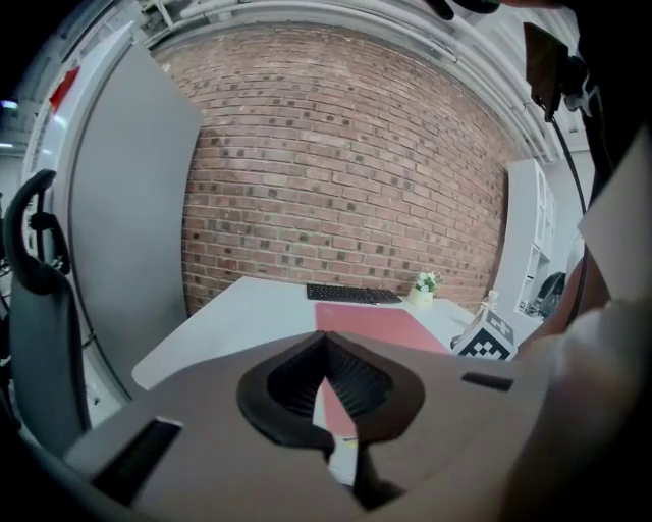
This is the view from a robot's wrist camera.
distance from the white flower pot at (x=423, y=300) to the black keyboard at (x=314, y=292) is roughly 53.0 centimetres
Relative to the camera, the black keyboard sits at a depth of 62.6 centimetres.
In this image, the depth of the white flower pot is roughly 66.0 centimetres.
